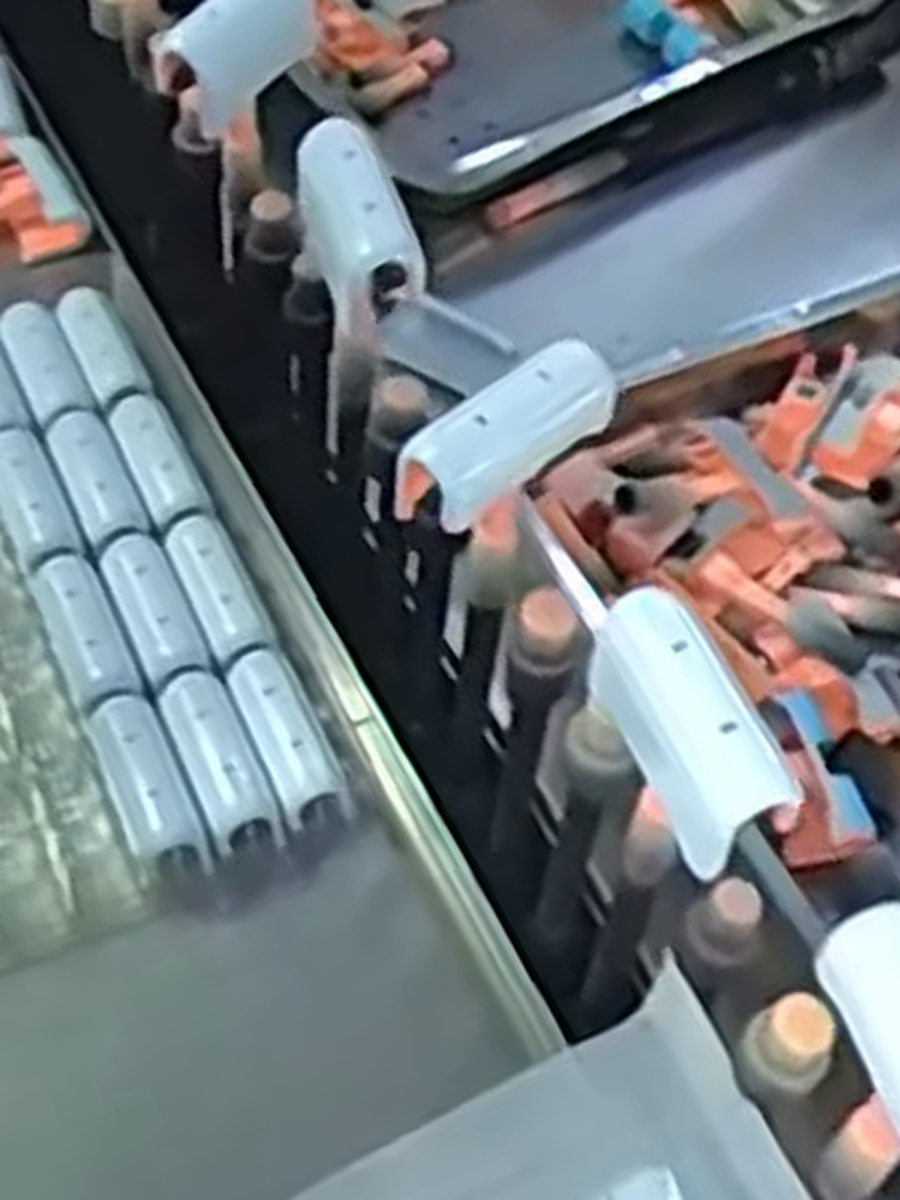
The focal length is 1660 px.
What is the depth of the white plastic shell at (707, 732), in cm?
48.1
